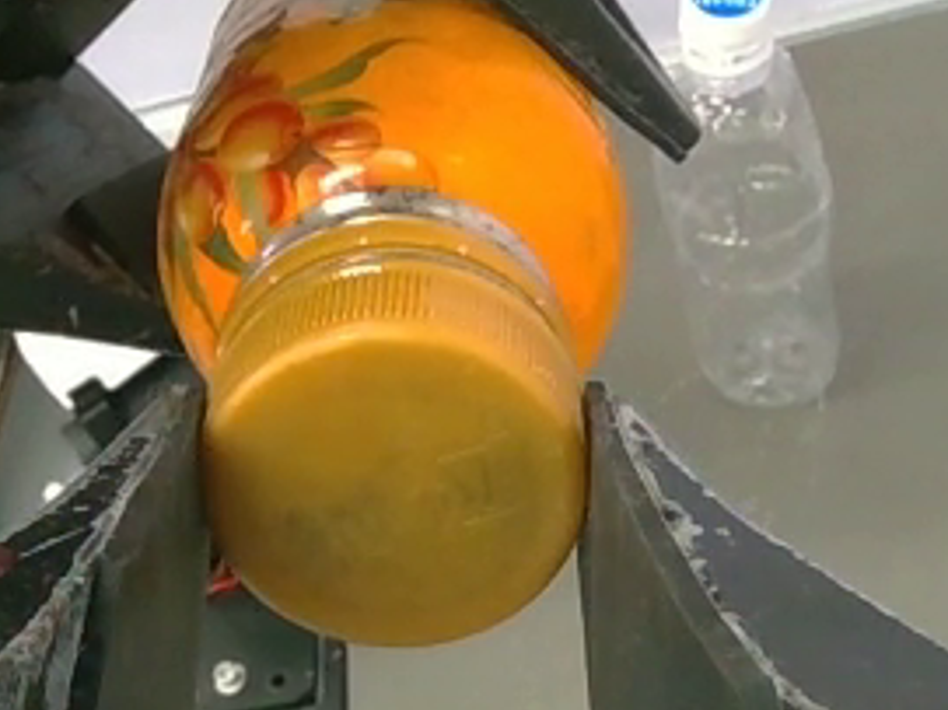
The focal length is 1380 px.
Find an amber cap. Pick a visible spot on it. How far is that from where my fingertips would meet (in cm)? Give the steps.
Where the fingertips would meet: pixel (402, 425), depth ≈ 14.9 cm
Amber cap: pixel (393, 417), depth ≈ 13.1 cm
Ahead = object depth - fingertip depth = 13.1 - 14.9 = -1.8 cm
Right of the fingertips ≈ 0.0 cm
Down from the fingertips ≈ -0.3 cm
Straight-line distance = √(ahead² + right² + down²) = √((-1.8)² + 0.0² + (-0.3)²) = 1.8 cm
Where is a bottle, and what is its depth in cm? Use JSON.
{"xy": [393, 190], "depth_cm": 15.4}
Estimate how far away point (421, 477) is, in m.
0.134
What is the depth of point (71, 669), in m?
0.082
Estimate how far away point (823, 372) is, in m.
0.596
